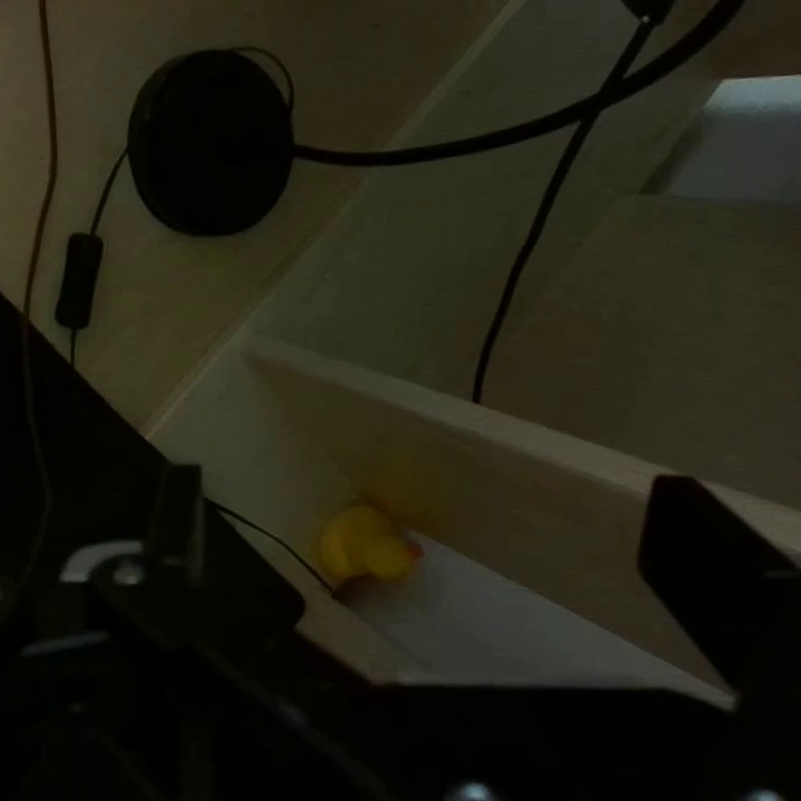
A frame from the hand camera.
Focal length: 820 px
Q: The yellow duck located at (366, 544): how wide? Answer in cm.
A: ~7.1 cm
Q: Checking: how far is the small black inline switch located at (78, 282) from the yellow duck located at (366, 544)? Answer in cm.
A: ~31.6 cm
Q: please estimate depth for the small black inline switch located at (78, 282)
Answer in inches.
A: ~20.4 in
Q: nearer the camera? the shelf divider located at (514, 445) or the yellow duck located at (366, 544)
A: the shelf divider
